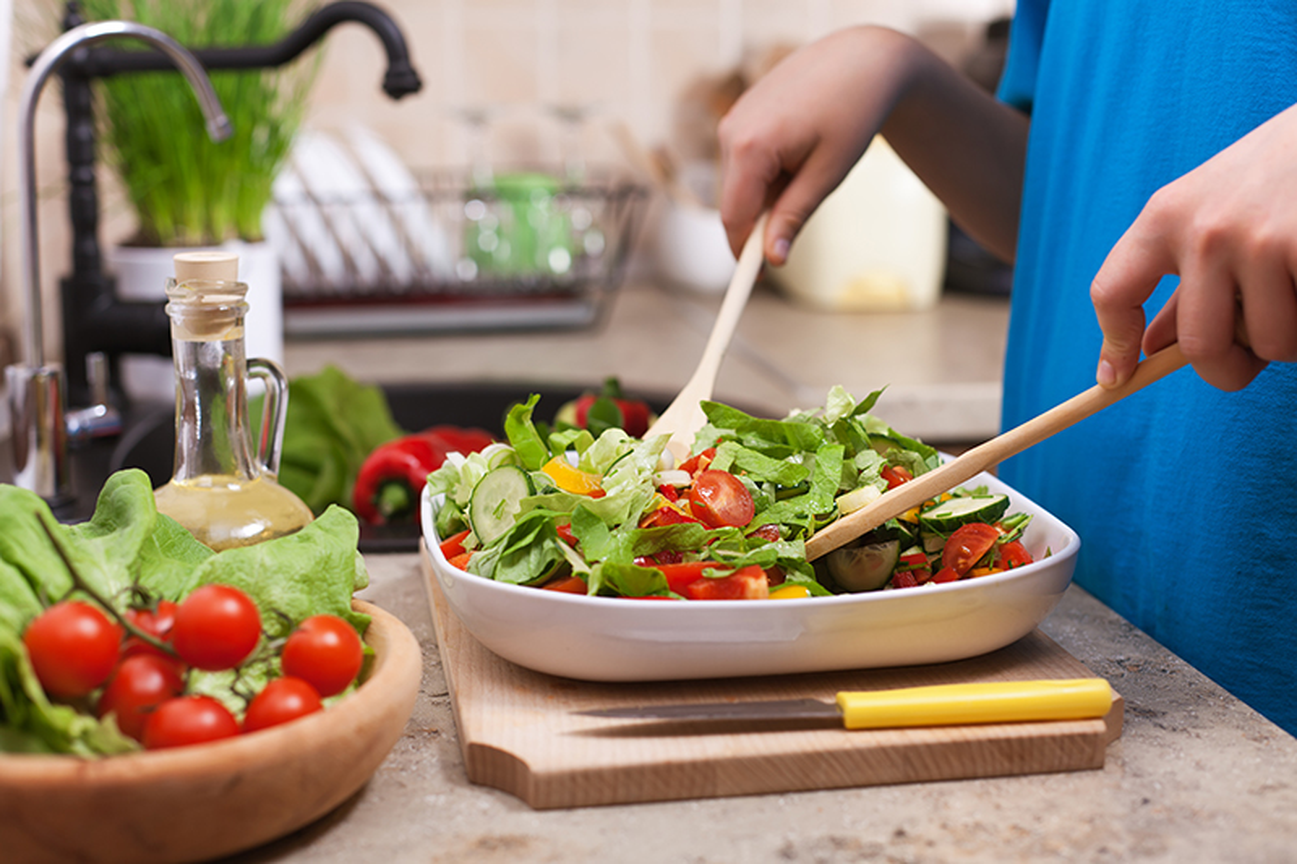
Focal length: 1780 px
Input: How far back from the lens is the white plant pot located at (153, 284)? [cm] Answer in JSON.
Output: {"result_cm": 133}
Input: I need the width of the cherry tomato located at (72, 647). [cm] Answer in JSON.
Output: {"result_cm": 3}
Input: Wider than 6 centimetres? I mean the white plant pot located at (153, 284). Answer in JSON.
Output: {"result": true}
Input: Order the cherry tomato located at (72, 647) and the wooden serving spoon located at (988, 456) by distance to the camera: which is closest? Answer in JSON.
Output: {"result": "cherry tomato"}
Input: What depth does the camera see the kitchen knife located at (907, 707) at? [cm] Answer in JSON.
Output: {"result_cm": 68}
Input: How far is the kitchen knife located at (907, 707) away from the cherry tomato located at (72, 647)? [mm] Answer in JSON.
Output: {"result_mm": 306}
